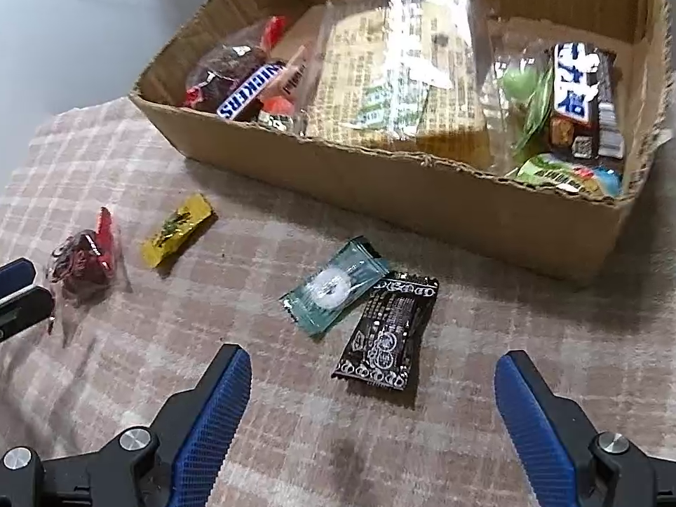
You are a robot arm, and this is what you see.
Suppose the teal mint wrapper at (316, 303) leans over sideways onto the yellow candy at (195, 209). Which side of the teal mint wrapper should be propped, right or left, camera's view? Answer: left
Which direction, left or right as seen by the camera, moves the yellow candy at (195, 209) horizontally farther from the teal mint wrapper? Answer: left
